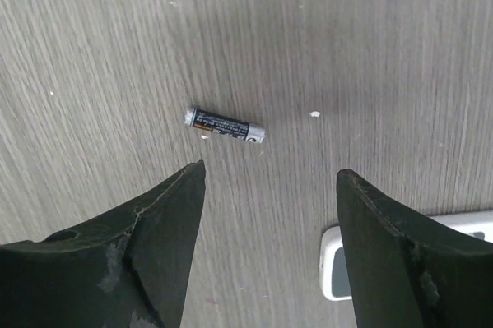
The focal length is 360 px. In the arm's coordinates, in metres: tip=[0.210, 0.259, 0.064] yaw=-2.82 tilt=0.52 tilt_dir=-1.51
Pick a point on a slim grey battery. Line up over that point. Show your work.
Slim grey battery: pixel (209, 122)
Going straight down, the gripper lands at: (257, 130)
Offset right in the image: about -0.025 m
Offset up in the image: about 0.007 m
Image right, in the arm's axes = (cos(yaw), sin(yaw)) = (cos(-2.82), sin(-2.82)) = (-0.949, -0.316)
Image up, in the arm's axes = (-sin(yaw), cos(yaw)) = (0.316, -0.949)
Move = offset right * image right + offset up * image up = -0.025 * (-0.949, -0.316) + 0.007 * (0.316, -0.949) = (0.026, 0.001) m
Goal = tip + move = (0.210, 0.259) + (0.026, 0.001) = (0.236, 0.260) m
Distance to move = sqrt(0.026^2 + 0.001^2) = 0.026 m
Lined up to begin with (within 0.02 m)? 0.026 >= 0.02, so no
